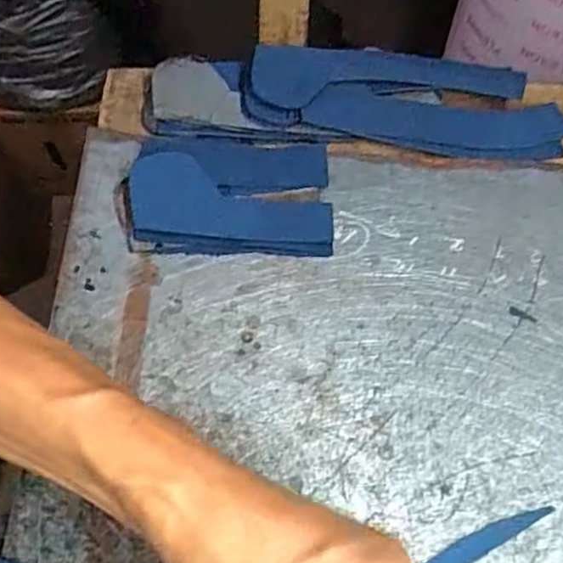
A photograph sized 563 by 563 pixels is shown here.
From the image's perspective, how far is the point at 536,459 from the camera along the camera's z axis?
414 millimetres

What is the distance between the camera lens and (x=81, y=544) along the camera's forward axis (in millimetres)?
377

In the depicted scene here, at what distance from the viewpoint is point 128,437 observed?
248 millimetres

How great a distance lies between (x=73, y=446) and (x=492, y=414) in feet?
0.901

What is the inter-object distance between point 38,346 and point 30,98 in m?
1.178

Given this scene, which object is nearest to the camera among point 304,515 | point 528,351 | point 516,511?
point 304,515

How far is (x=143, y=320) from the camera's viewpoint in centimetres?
44.1

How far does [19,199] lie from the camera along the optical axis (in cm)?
148.6

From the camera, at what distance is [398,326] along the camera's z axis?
451mm

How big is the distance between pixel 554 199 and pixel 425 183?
9.7 cm

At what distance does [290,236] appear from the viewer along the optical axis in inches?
18.50

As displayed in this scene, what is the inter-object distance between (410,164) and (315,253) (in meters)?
0.110

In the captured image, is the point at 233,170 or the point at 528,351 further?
the point at 233,170

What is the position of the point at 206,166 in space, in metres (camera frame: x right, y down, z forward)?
(-0.054, -0.084, 0.495)

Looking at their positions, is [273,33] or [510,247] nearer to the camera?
[510,247]

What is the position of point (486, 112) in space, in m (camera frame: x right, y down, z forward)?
(0.159, -0.130, 0.524)

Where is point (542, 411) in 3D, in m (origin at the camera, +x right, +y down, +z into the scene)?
(0.164, 0.082, 0.428)

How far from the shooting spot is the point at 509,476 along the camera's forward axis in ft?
1.342

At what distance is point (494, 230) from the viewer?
487 mm

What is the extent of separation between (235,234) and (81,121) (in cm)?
100.3

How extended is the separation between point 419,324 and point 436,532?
0.131 m

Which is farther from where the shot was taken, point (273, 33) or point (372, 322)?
point (273, 33)

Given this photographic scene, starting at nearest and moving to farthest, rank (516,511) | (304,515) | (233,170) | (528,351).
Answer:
(304,515) < (516,511) < (528,351) < (233,170)
